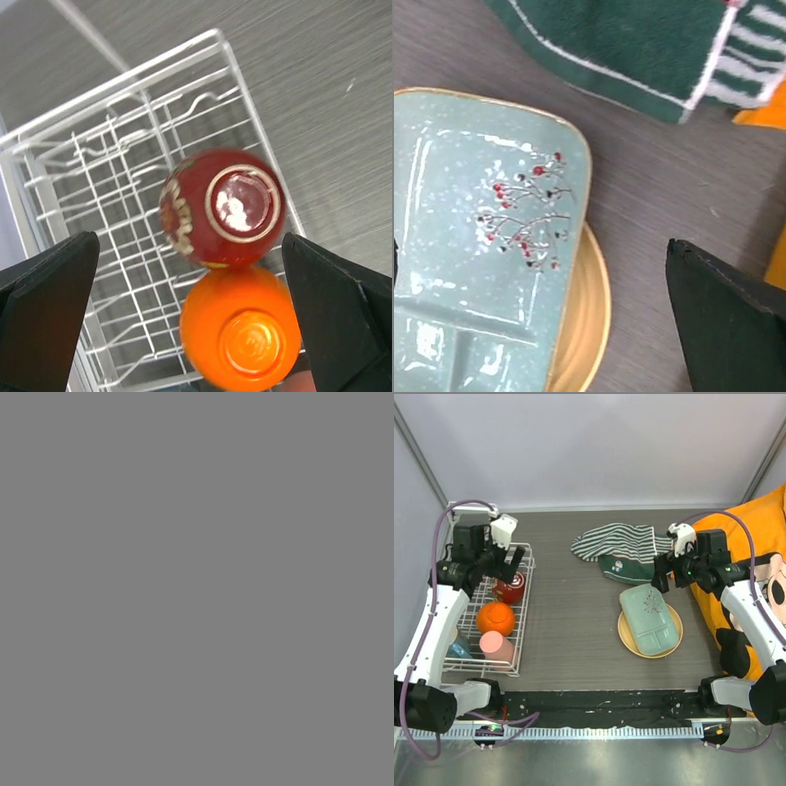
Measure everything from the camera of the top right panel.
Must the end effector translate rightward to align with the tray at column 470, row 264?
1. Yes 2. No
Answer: 2.
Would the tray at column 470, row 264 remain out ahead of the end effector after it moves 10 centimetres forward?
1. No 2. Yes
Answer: 1.
